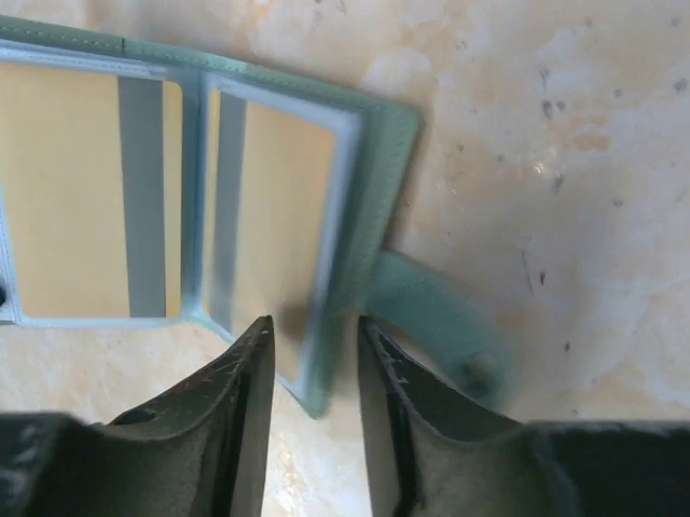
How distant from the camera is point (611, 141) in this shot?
0.10m

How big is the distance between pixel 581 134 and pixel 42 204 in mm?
155

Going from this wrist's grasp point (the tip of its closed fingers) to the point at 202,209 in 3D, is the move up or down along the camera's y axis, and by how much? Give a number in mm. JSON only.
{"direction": "up", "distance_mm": 39}

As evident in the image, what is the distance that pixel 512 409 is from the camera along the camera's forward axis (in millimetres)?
131

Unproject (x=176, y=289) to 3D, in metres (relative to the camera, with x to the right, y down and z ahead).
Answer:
(-0.063, 0.011, 0.171)

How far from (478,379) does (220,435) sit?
0.09 m

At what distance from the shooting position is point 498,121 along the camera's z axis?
11.6 centimetres

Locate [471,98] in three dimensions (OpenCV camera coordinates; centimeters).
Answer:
(3.2, -4.0, 11.9)

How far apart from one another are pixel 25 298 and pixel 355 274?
116mm

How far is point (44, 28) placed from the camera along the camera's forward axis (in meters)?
0.13

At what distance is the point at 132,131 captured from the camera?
0.14 metres

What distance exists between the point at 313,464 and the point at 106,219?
0.12 metres

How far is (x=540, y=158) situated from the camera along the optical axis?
0.371ft

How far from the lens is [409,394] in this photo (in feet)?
0.28

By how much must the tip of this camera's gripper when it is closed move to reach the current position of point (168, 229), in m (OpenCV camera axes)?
(-0.053, -0.031, 0.012)

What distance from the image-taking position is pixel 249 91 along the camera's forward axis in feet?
0.44

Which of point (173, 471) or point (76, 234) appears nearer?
point (173, 471)

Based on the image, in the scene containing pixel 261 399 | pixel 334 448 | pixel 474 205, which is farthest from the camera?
pixel 334 448

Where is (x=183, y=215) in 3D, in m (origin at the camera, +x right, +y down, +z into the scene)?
(-0.057, -0.015, 0.162)

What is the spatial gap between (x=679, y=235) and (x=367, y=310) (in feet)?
0.28

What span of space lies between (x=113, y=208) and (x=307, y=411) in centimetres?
9.7

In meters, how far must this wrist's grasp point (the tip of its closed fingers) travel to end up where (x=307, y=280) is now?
0.02

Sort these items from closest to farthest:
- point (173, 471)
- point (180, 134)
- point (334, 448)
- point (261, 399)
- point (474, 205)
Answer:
point (173, 471) → point (261, 399) → point (474, 205) → point (180, 134) → point (334, 448)

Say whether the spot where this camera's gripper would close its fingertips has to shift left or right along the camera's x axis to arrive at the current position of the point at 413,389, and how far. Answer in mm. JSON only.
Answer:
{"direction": "right", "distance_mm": 22}

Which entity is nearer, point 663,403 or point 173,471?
point 173,471

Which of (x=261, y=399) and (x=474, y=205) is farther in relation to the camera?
(x=474, y=205)

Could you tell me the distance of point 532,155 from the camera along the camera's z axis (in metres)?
0.11
